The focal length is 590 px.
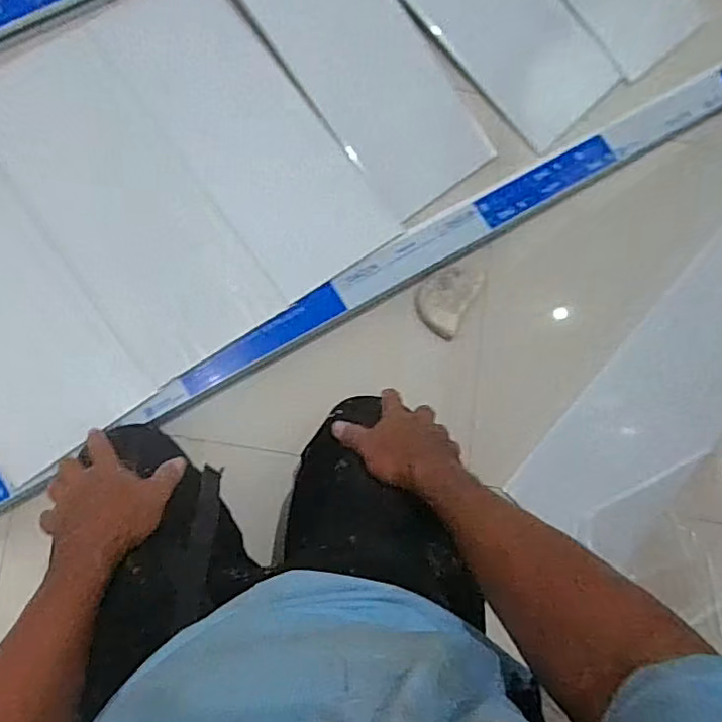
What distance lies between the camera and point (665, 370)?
96.5 cm

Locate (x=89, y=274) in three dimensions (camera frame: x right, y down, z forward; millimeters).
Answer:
(-350, -110, 719)

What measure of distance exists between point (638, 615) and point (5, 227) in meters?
0.773

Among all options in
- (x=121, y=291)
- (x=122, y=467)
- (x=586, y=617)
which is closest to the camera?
(x=586, y=617)

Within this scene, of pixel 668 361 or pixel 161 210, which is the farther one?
pixel 668 361

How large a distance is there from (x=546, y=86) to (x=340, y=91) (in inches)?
13.50

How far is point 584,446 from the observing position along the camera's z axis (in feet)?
2.967

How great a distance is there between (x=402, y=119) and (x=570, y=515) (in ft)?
2.079

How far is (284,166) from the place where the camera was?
2.819 ft

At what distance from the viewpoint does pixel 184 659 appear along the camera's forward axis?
32.6 centimetres

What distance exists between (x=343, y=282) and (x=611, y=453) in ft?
1.524

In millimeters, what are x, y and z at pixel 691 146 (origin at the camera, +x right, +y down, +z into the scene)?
(503, -327, 1068)

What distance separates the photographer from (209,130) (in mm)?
845

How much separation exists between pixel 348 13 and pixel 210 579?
2.791ft

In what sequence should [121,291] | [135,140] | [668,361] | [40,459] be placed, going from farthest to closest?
[668,361]
[135,140]
[121,291]
[40,459]

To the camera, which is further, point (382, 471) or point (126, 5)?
point (126, 5)

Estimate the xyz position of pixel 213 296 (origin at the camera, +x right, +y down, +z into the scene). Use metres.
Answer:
(-0.199, -0.082, 0.762)

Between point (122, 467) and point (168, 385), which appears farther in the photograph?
point (168, 385)

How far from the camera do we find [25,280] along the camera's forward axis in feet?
2.279

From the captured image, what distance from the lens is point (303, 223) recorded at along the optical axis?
838 mm

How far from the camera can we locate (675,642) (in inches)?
14.78

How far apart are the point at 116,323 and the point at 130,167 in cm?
22.2

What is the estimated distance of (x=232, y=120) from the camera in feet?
2.826
